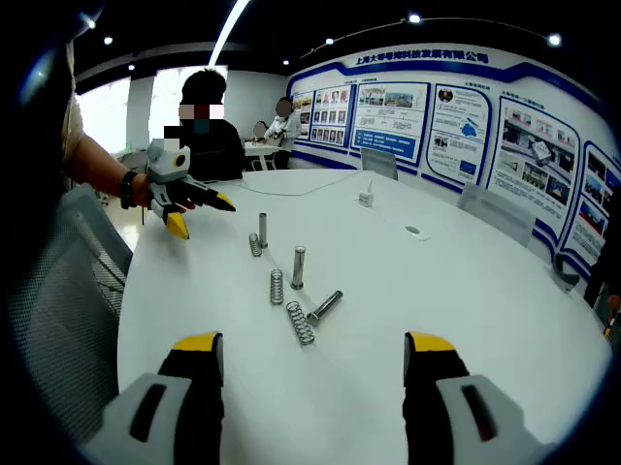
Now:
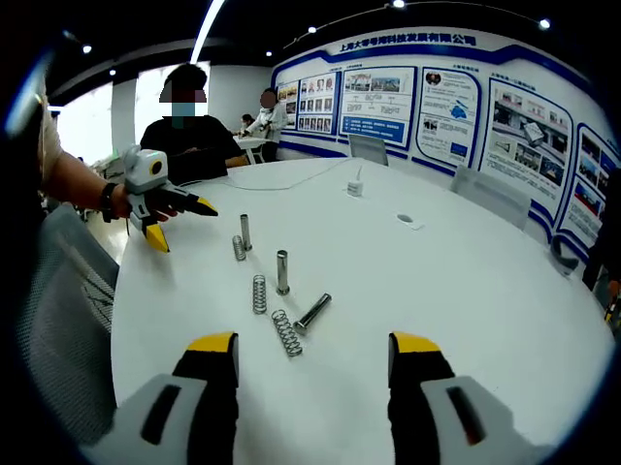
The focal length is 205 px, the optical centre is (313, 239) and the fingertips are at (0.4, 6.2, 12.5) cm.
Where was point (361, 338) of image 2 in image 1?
[370, 334]
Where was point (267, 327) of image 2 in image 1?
[282, 317]
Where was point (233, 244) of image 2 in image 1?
[249, 241]
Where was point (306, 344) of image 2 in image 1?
[317, 335]
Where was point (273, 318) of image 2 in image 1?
[287, 309]
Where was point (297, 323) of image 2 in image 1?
[310, 314]
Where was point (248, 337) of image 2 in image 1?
[263, 326]
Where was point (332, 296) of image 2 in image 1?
[344, 293]
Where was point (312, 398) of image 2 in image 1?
[322, 387]
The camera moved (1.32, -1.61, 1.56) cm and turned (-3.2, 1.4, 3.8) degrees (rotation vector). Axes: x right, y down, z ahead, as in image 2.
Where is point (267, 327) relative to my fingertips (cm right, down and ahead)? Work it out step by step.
Same point in image 1: (282, 317)
Lens distortion: too large to triangulate
Estimated depth: about 19.6 cm
Right of the camera: about -4.9 cm
Down from the camera: about 9.3 cm
Offset = (right, down, depth) - fingertips = (-4.9, 9.3, 19.6) - (0.4, 6.2, 12.5) = (-5.3, 3.1, 7.1) cm
Between the fingers? no
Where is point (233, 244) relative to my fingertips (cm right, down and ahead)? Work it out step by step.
Same point in image 1: (249, 241)
Lens distortion: too large to triangulate
Estimated depth: about 31.0 cm
Right of the camera: about -12.9 cm
Down from the camera: about 0.9 cm
Offset = (right, down, depth) - fingertips = (-12.9, 0.9, 31.0) - (0.4, 6.2, 12.5) = (-13.3, -5.3, 18.5) cm
Between the fingers? no
